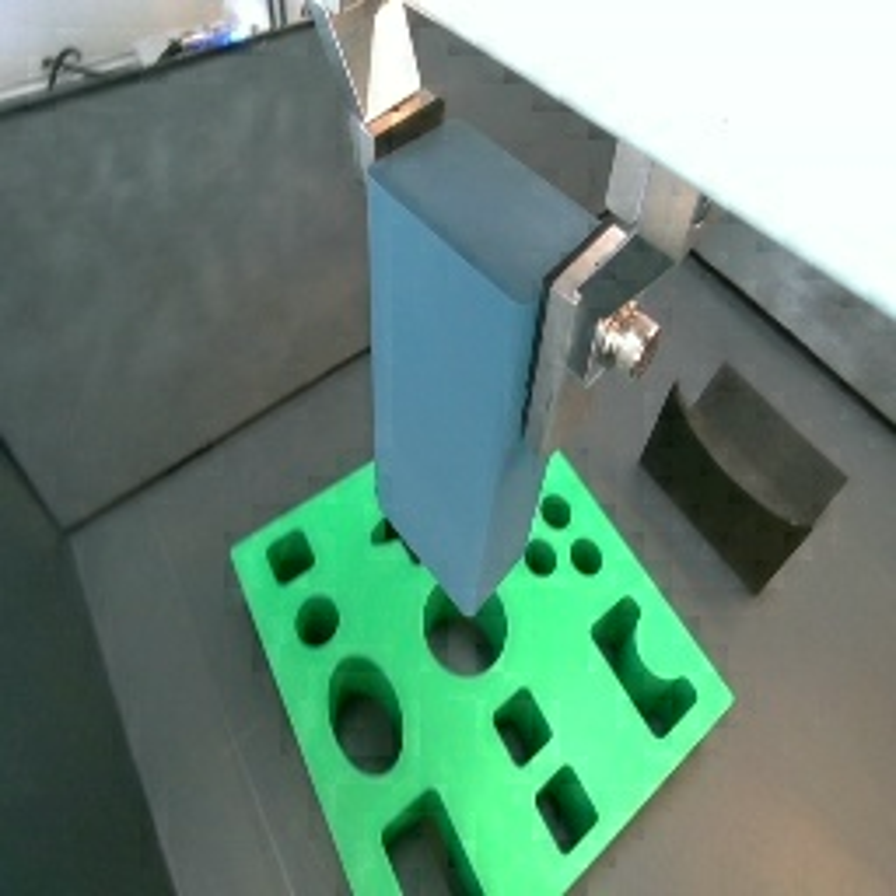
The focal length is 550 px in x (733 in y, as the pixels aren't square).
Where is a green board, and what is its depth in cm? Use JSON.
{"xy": [516, 733], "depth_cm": 35.8}
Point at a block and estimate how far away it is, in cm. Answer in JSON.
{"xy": [463, 239], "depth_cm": 11.9}
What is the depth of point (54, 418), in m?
0.396
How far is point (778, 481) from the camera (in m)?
0.462
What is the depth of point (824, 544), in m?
0.448
